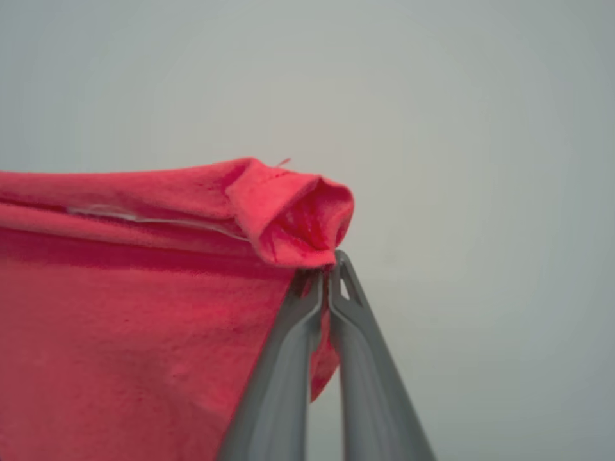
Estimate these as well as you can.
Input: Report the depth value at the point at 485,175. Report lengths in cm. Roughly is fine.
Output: about 37 cm
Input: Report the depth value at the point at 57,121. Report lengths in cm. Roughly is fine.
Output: about 44 cm
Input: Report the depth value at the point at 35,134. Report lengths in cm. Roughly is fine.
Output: about 45 cm
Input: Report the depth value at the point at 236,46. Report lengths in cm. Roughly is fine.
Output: about 40 cm
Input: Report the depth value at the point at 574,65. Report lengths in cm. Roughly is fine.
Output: about 35 cm
